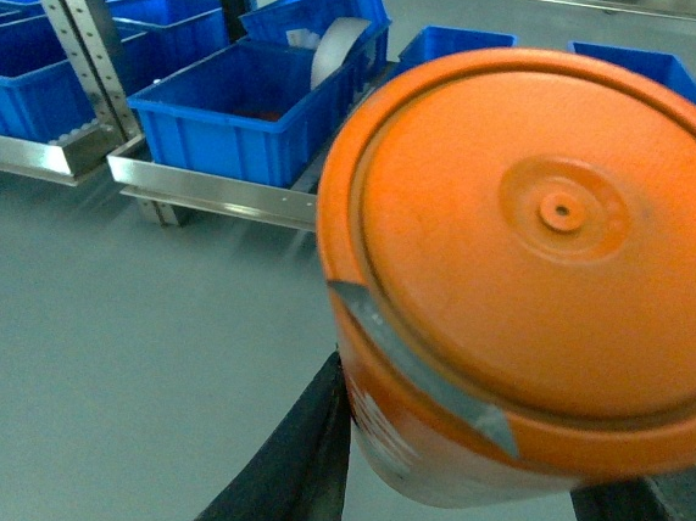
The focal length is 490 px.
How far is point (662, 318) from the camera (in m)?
0.07
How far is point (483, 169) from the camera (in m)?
0.07
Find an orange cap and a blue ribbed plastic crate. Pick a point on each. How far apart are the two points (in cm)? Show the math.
Orange cap: at (556, 240), depth ≈ 6.7 cm
Blue ribbed plastic crate: at (188, 23), depth ≈ 149.4 cm
Offset across the image ≈ 97.2 cm
Depth offset = 149.4 − 6.7 = 142.7 cm
Straight-line distance = √(offset across the image² + depth offset²) = √(97.2² + 142.7²) = 172.7 cm
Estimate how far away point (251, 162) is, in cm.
102.3
